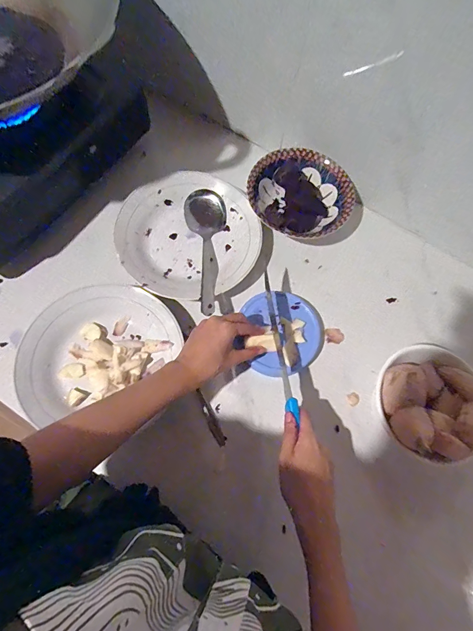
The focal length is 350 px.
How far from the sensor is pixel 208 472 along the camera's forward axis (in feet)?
1.546

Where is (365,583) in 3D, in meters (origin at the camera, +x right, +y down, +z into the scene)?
(0.164, 0.341, 0.446)

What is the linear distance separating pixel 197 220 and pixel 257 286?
0.473 feet

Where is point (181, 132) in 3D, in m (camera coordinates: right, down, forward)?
(-0.102, -0.340, 0.652)

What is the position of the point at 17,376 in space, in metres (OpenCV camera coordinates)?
(-0.287, 0.080, 0.459)

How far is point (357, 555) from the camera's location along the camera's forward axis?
1.488 ft

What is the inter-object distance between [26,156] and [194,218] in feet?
0.785

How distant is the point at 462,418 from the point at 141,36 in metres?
0.672

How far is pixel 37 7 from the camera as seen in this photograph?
44.0 centimetres

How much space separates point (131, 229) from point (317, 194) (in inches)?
12.33

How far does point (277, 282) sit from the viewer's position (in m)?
0.562

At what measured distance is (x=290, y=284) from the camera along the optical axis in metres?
0.564

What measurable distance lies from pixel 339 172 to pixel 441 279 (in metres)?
0.243

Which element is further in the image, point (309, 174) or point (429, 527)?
point (309, 174)

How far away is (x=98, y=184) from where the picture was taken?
561mm

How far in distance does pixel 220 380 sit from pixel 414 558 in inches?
13.40

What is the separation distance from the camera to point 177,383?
402 millimetres

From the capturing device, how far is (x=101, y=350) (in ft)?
1.584

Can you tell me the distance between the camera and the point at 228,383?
0.505 m

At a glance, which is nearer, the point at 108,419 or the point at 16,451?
the point at 16,451

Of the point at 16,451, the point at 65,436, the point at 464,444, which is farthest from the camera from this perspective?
the point at 464,444

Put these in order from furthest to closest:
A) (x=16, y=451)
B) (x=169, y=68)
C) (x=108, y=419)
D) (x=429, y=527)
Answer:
(x=169, y=68)
(x=429, y=527)
(x=108, y=419)
(x=16, y=451)

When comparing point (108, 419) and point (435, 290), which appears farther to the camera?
point (435, 290)
